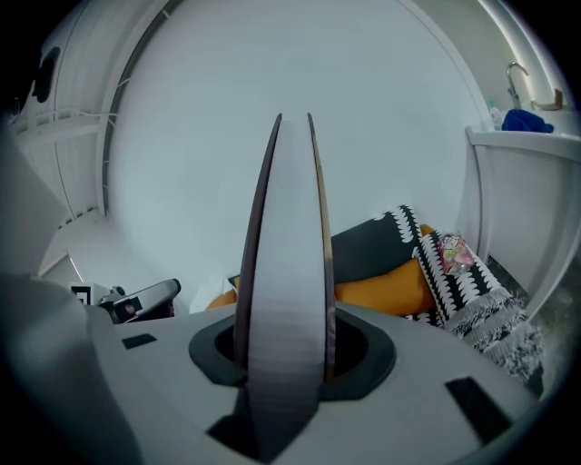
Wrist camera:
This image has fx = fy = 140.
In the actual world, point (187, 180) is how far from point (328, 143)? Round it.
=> Close to 76 centimeters.
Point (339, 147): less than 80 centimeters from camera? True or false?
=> True.
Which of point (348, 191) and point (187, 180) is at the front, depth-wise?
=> Looks like point (348, 191).
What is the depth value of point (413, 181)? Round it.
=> That's 39 centimeters.
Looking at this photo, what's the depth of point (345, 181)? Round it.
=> Estimated at 47 centimeters.
